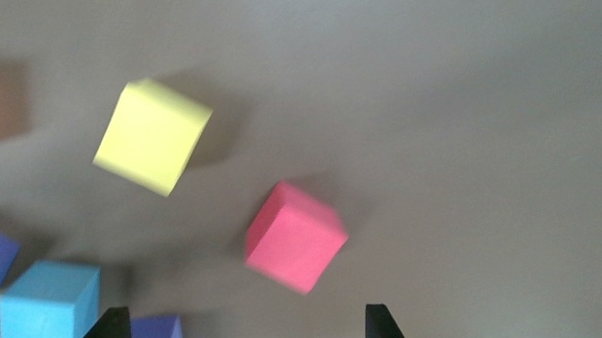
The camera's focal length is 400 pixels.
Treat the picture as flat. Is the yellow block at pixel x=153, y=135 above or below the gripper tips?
above
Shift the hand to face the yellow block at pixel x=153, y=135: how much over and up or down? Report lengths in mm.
77 millimeters to the left / 68 millimeters up
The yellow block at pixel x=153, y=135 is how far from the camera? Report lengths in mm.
291 millimeters
